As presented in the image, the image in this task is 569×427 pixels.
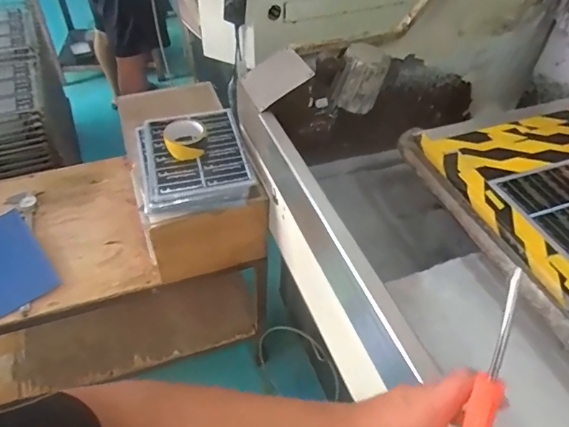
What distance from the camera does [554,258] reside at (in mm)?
747

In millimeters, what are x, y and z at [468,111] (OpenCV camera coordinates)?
(520, -287, 1301)

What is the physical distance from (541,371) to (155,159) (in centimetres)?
78.8

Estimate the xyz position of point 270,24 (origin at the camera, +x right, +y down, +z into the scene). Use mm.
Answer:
(-48, -636, 1529)

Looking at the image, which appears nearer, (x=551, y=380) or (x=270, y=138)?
(x=551, y=380)

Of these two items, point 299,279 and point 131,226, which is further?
point 131,226

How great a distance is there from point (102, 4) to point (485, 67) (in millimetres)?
1492

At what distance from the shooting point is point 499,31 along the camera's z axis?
114.1 centimetres

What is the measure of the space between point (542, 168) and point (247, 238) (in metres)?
0.612

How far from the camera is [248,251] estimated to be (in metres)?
1.015

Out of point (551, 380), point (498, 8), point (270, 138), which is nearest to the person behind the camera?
point (551, 380)

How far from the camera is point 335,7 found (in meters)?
1.584

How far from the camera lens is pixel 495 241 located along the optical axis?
2.642ft

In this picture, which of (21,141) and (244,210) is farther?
(21,141)

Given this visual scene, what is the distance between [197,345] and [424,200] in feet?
2.475

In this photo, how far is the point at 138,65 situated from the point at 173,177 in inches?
51.29

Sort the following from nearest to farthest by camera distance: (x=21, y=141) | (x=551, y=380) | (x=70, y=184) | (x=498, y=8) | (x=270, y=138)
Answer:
(x=551, y=380), (x=270, y=138), (x=498, y=8), (x=70, y=184), (x=21, y=141)

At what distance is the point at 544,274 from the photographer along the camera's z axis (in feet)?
2.404

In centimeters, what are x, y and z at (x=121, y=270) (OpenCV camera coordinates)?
(-38.4, 13.5, 104.1)

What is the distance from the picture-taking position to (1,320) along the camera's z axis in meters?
0.912

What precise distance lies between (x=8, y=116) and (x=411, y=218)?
1.158 meters

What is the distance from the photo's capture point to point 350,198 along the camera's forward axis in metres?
1.132

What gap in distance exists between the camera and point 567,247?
0.763 metres
